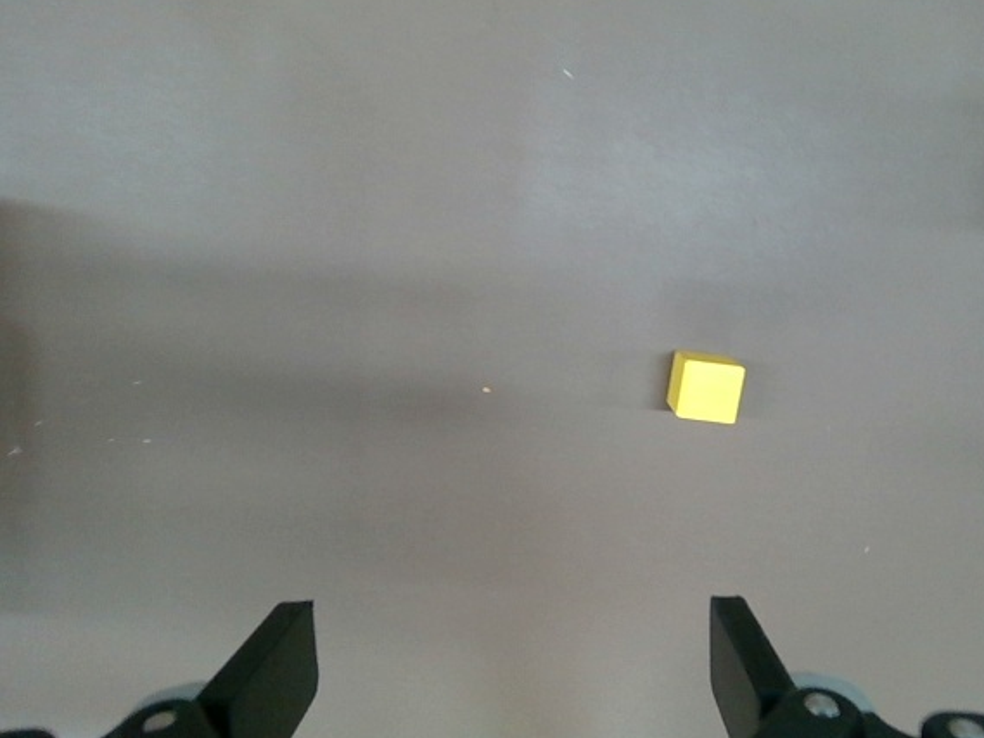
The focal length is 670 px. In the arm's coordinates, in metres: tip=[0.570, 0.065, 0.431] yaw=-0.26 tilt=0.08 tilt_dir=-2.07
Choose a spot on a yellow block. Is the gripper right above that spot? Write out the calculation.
Yellow block: pixel (704, 382)
Spot straight below the gripper: (549, 341)
Error right in the picture ≈ 0.127 m
Error up in the picture ≈ -0.028 m
Picture right, in the arm's axes = (cos(yaw), sin(yaw)) = (cos(-0.26), sin(-0.26)) = (0.966, -0.257)
Picture up, in the arm's axes = (-sin(yaw), cos(yaw)) = (0.257, 0.966)
Move = error right × picture right + error up × picture up = 0.127 × (0.966, -0.257) + (-0.028) × (0.257, 0.966) = (0.115, -0.060) m
Goal = tip + move = (0.570, 0.065) + (0.115, -0.060) = (0.685, 0.005) m
Length of the move = √(0.115² + (-0.060)²) = 0.130 m
Lined up (within 0.02 m)? 0.130 ≥ 0.02, so no
